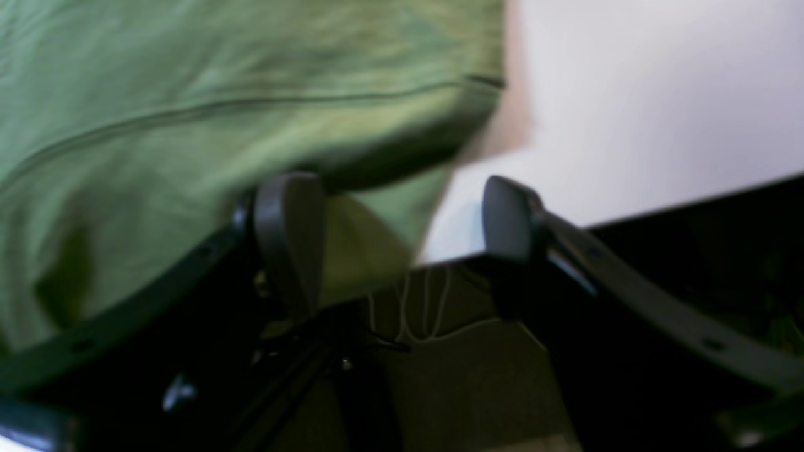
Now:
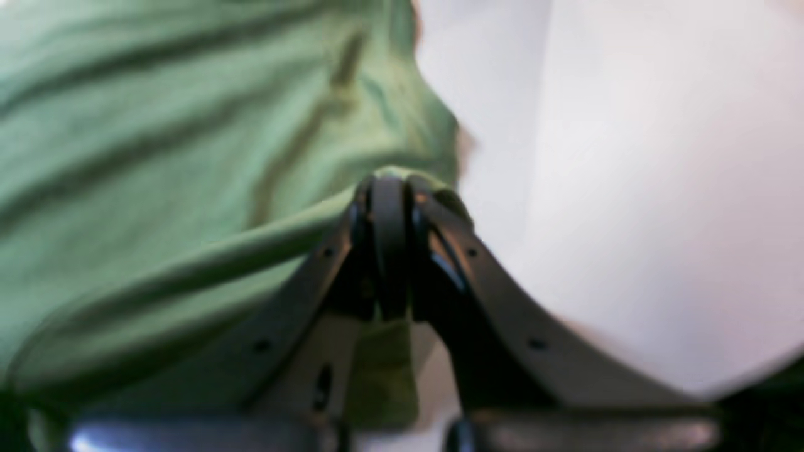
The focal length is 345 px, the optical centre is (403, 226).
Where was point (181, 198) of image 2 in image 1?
out of view
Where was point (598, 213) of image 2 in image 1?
out of view
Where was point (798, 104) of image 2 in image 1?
out of view
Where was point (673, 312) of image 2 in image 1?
out of view
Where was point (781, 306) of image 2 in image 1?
out of view
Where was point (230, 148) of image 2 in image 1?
out of view
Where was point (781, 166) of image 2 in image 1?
out of view
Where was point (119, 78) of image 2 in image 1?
out of view
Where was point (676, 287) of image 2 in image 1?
out of view
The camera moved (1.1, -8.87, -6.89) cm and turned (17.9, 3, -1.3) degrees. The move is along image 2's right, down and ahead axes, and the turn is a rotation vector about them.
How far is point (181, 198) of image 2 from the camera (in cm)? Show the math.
Same point in image 1: out of view, so can't triangulate
Estimated depth: about 21.0 cm
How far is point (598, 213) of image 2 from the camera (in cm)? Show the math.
Same point in image 1: out of view, so can't triangulate
Estimated depth: about 23.9 cm
